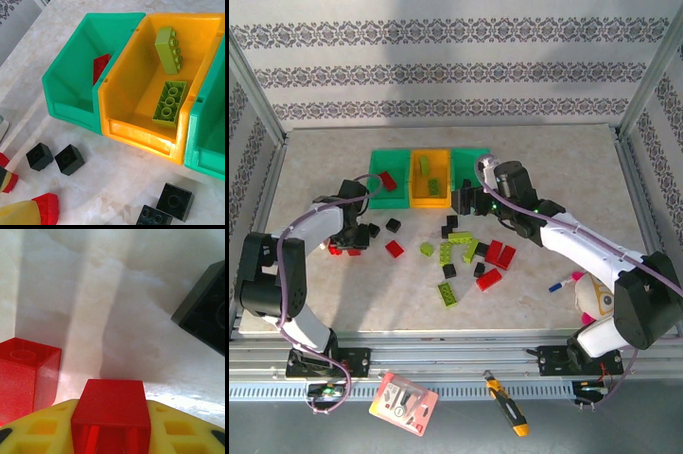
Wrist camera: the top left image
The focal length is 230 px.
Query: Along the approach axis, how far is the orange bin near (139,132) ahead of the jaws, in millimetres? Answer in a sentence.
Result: It's 178 mm.
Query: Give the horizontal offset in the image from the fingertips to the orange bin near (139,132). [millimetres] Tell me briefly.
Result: 7 mm to the right, approximately.
